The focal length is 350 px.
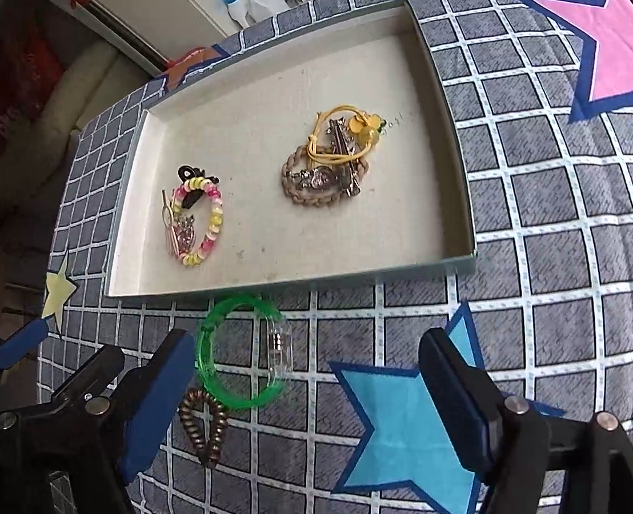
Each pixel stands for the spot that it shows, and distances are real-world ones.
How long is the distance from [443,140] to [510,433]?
187 mm

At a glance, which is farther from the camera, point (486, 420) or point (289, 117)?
point (289, 117)

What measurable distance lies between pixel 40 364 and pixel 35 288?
3.772 ft

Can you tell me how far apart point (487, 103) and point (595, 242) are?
116 mm

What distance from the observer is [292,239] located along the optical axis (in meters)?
0.24

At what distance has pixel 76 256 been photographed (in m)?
0.38

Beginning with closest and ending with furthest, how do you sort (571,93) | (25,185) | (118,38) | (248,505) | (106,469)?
(106,469), (571,93), (248,505), (118,38), (25,185)

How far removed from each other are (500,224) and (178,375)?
18.1cm

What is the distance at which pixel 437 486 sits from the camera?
0.528ft

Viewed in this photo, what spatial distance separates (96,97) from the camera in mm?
976

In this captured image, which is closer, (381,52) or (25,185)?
(381,52)

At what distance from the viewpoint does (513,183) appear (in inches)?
7.32

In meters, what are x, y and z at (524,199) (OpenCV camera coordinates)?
(0.124, -0.033, 0.181)

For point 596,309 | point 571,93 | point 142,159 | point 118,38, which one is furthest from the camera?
point 118,38

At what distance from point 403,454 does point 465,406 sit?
12.5 cm

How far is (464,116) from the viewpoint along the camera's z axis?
208 mm

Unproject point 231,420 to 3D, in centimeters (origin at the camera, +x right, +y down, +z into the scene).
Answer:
(-6.0, 11.8, 22.7)

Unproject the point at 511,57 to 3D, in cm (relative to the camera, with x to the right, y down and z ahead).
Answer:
(14.6, -14.5, 20.0)

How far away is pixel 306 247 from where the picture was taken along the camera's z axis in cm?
23.3

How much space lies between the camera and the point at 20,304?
144.9 centimetres

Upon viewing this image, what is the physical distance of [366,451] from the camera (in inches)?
7.25

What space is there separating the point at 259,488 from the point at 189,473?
0.07 m

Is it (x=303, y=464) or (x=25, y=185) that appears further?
(x=25, y=185)
